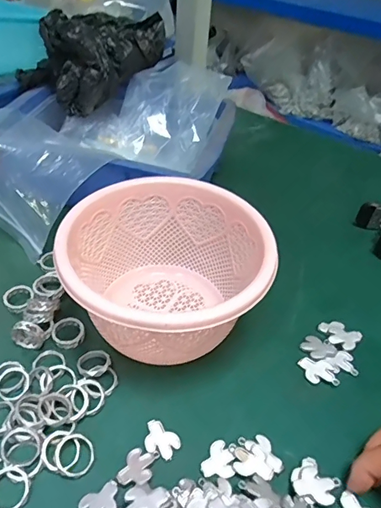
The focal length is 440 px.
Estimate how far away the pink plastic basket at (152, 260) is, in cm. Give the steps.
Opposite edges: (54, 264), (278, 264)
Real size ≈ 16.9 cm
Size in the image = 278 − 54 = 224 px
Distance = focal length × real size / size in the image = 440 × 16.9 / 224 = 33.2 cm
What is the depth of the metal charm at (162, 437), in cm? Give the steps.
Opposite edges: (147, 423), (179, 448)
Real size ≈ 2.7 cm
Size in the image = √((179 − 147)² + (448 − 423)²) = 41 px
Distance = focal length × real size / size in the image = 440 × 2.7 / 41 = 29.0 cm
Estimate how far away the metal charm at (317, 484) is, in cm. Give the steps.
Opposite edges: (294, 468), (335, 502)
Real size ≈ 3.2 cm
Size in the image = √((335 − 294)² + (502 − 468)²) = 53 px
Distance = focal length × real size / size in the image = 440 × 3.2 / 53 = 26.6 cm
